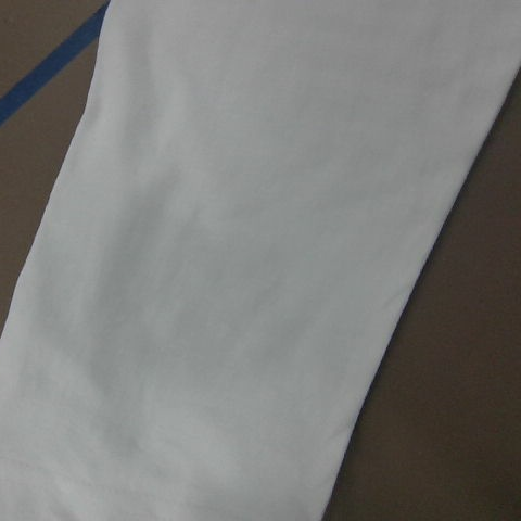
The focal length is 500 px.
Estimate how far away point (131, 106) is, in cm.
21.1
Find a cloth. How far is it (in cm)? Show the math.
Position in the image: (269, 157)
Endpoints: (54, 186), (400, 310)
Size in the image = √((400 - 54)² + (310 - 186)²) = 368 px
True size ≈ 14.2 cm
Depth = focal length × true size / size in the image = 500 × 14.2 / 368 = 19.3 cm
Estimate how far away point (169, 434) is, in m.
0.18
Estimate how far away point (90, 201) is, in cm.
20.4
